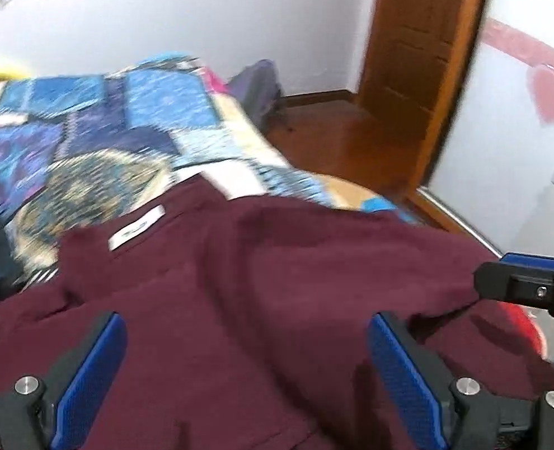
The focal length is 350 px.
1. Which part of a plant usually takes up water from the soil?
The roots
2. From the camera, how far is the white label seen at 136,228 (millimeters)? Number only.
335
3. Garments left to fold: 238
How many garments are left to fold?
238 garments
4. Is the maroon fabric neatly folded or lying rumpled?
Lying rumpled
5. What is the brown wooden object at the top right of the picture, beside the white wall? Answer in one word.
Door
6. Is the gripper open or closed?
Open
